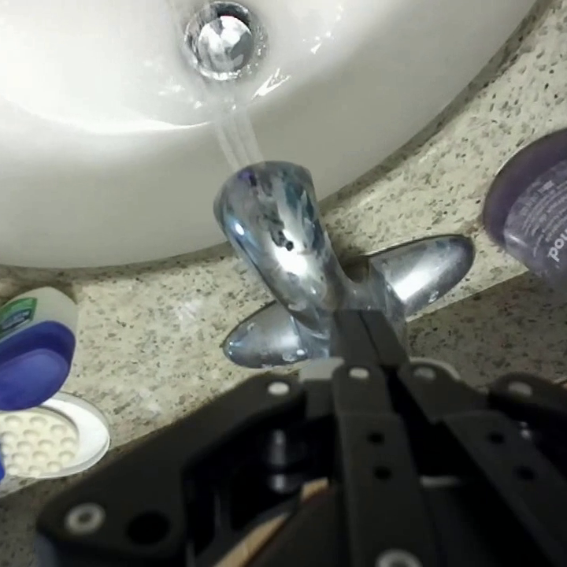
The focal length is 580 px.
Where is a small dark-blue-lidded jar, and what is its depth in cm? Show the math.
Position in the image: (24, 346)
Edge pixels: (8, 410), (49, 287)
Apparent size = sqrt((49 - 8)^2 + (410 - 287)^2) = 130 px
Real size: about 6.5 cm
Depth = focal length * real size / apparent size = 580 * 6.5 / 130 = 29.0 cm
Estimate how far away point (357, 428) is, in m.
0.100
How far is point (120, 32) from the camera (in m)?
0.319
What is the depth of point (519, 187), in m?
0.294
